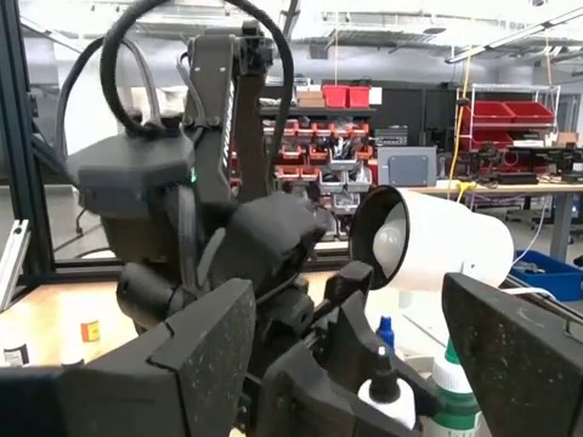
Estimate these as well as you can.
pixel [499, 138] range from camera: 367.2 centimeters
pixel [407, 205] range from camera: 36.5 centimeters
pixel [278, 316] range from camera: 21.9 centimeters
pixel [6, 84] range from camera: 59.8 centimeters
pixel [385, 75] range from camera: 477.1 centimeters
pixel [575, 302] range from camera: 240.1 centimeters
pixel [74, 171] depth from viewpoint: 21.2 centimeters
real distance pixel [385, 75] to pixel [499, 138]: 170.4 centimeters
